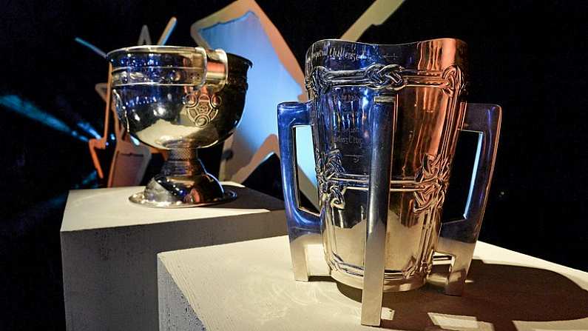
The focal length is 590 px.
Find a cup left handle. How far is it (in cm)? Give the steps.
Position in the image: (289, 183)
Edges: (289, 103), (302, 279)
Apparent size = √((302 − 289)² + (279 − 103)²) = 176 px
Real size ≈ 26.2 cm
Depth = focal length × real size ÷ apparent size = 590 × 26.2 ÷ 176 = 87.8 cm
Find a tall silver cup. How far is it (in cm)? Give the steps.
Position in the image: (387, 163)
Edges: (378, 323), (391, 45)
Apparent size = √((391 − 378)² + (323 − 45)²) = 278 px
Real size ≈ 36.8 cm
Depth = focal length × real size ÷ apparent size = 590 × 36.8 ÷ 278 = 78.1 cm
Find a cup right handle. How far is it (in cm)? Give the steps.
Position in the image: (477, 195)
Edges: (452, 293), (490, 105)
Apparent size = √((490 − 452)² + (293 − 105)²) = 192 px
Real size ≈ 26.2 cm
Depth = focal length × real size ÷ apparent size = 590 × 26.2 ÷ 192 = 80.5 cm
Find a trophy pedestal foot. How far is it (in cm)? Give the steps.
Position in the image: (183, 184)
Edges: (129, 198), (234, 192)
Apparent size = √((234 − 129)² + (198 − 192)²) = 105 px
Real size ≈ 26.0 cm
Depth = focal length × real size ÷ apparent size = 590 × 26.0 ÷ 105 = 146.1 cm
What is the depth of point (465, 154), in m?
1.06
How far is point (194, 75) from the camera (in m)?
1.32
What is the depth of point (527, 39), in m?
0.94
